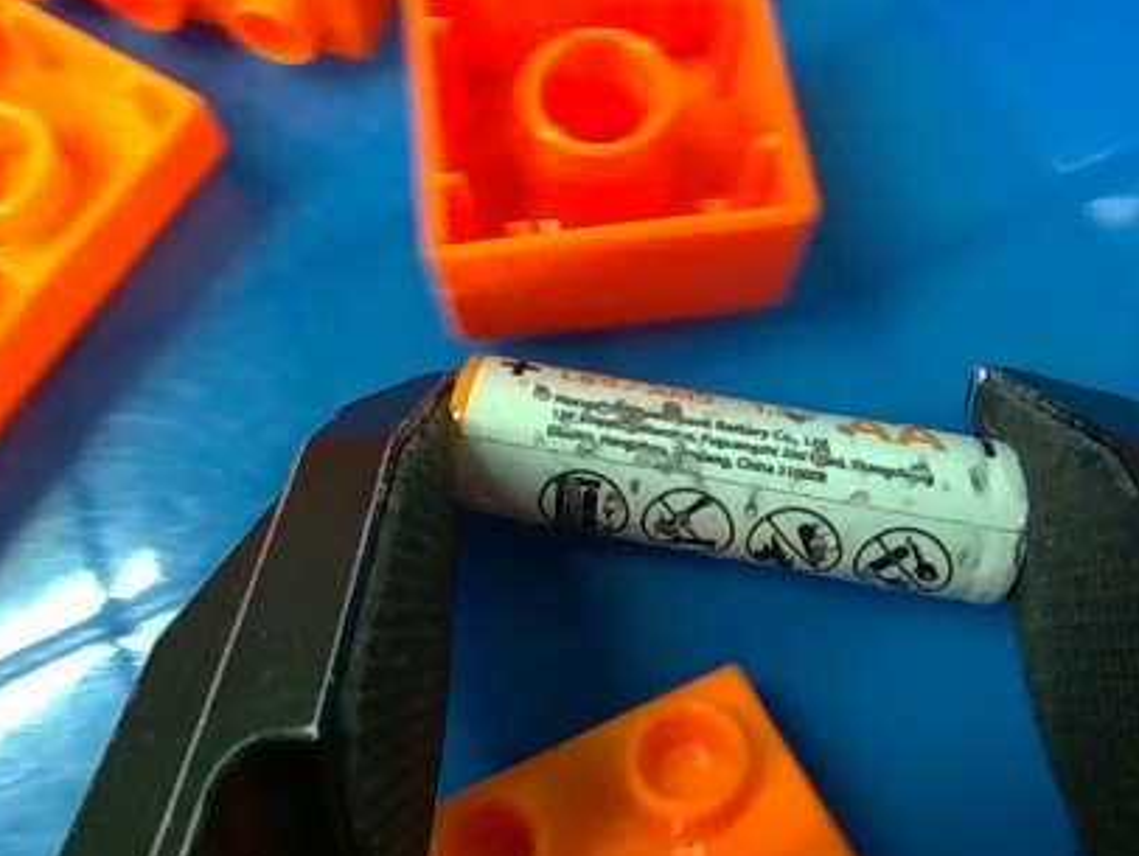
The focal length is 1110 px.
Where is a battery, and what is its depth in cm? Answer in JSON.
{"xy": [859, 500], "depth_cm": 9.2}
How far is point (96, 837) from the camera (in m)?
0.058
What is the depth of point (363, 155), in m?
0.116
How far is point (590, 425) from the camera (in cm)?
9.5
